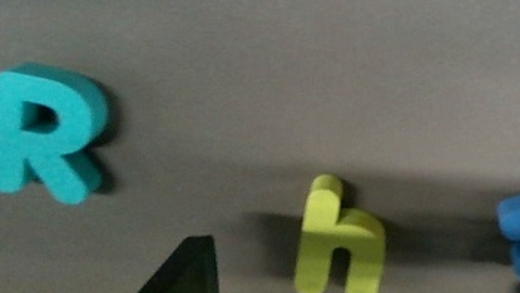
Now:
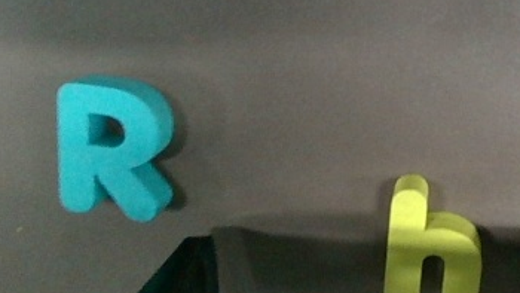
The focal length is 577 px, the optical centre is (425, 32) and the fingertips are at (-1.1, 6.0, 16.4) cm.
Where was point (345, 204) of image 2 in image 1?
[264, 195]
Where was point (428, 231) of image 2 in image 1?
[339, 226]
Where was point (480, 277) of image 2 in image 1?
[382, 267]
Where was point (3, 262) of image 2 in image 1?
out of view
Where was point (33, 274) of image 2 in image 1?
out of view
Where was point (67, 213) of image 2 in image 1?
out of view
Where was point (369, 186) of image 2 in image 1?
[288, 181]
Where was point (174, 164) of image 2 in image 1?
[105, 151]
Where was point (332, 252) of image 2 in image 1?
[247, 237]
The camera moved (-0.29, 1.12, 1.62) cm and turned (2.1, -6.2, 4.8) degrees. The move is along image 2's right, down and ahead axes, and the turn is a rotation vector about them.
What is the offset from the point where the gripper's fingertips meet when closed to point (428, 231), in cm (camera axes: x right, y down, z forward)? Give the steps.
Match in image 1: (339, 226)
Lens distortion: small
Corrected for the turn = (339, 226) rotated by (-2.1, 6.2, -4.8) degrees = (419, 252)
Shift in y = 252 − 231 = 21 px
Pixels from centre = 252 − 32 = 220 px
Depth = (focal length × move down − pixels from centre × move ahead) / shift = (577 × 1.12 − 220 × 1.62) / 21 = (646.24 − 356.4) / 21 = 289.84 / 21 = 13.8 cm
Right of the camera = (x − centre x) × depth / focal length = (428 − 425) × 13.8 / 577 = 0.1 cm
Down from the camera = (y − centre y) × depth / focal length = (231 − 32) × 13.8 / 577 = 4.8 cm
From the fingertips = (right, down, depth) − fingertips = (0.1, 4.8, 13.8) − (-1.1, 6.0, 16.4) = (1.2, -1.2, -2.6) cm
Between the fingers? maybe
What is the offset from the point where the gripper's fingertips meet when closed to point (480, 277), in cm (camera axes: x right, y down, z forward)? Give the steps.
Match in image 1: (382, 267)
Lens distortion: small
Corrected for the turn = (382, 267) rotated by (-2.1, 6.2, -4.8) degrees = (465, 292)
Shift in x = 465 − 480 = -15 px
Pixels from centre = 465 − 425 = 40 px
Depth = (focal length × move right − pixels from centre × move ahead) / shift = (577 × (-0.29) − 40 × 1.62) / (-15) = (-167.33 − 64.8) / (-15) = -232.13 / (-15) = 15.5 cm
Right of the camera = (x − centre x) × depth / focal length = (480 − 425) × 15.5 / 577 = 1.5 cm
Down from the camera = (y − centre y) × depth / focal length = (277 − 32) × 15.5 / 577 = 6.6 cm
From the fingertips = (right, down, depth) − fingertips = (1.5, 6.6, 15.5) − (-1.1, 6.0, 16.4) = (2.6, 0.6, -0.9) cm
Between the fingers? maybe
